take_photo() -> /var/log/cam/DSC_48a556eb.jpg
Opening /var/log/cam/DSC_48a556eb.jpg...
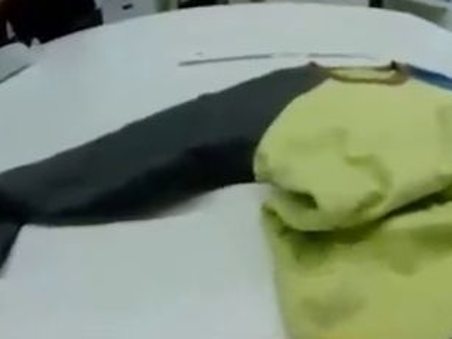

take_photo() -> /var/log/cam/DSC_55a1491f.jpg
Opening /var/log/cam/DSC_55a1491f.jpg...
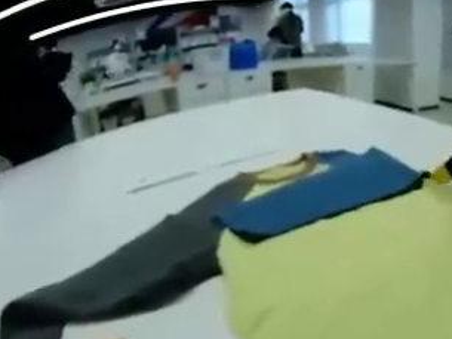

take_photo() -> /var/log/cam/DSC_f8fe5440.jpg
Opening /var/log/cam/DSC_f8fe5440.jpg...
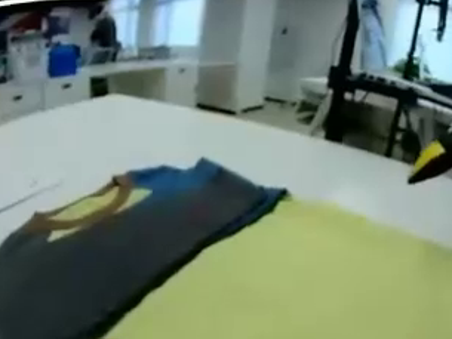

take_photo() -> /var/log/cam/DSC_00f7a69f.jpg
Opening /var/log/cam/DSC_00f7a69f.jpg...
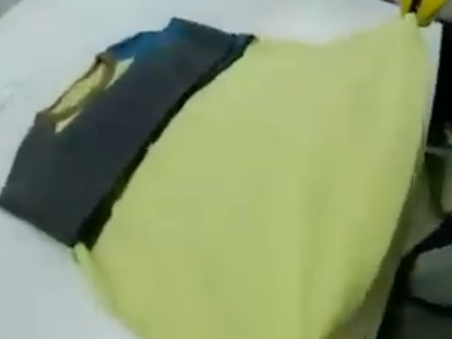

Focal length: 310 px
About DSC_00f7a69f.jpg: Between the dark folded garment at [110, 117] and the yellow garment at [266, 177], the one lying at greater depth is the dark folded garment.
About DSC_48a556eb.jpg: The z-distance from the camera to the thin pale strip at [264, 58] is 42.3 cm.
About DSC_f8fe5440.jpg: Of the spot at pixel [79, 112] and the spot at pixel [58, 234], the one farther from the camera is the spot at pixel [79, 112].
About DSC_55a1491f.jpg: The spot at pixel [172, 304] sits 28.0 cm from the camera.
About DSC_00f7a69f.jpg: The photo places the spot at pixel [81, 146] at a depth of 30.7 cm.
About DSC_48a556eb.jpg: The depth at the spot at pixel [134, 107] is 32.7 cm.
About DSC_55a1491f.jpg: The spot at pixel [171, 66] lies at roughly 260.9 cm from the camera.
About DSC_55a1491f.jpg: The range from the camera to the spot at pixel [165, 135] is 84.2 cm.
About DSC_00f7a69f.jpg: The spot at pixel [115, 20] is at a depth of 50.6 cm.
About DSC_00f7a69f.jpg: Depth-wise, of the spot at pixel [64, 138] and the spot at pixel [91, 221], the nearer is the spot at pixel [91, 221].
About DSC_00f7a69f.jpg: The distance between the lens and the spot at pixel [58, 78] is 41.3 cm.
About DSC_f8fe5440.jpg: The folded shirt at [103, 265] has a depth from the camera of 24.1 cm.
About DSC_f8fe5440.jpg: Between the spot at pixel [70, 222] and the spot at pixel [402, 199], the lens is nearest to the spot at pixel [70, 222].
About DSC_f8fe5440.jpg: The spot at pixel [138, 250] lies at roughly 26.2 cm from the camera.
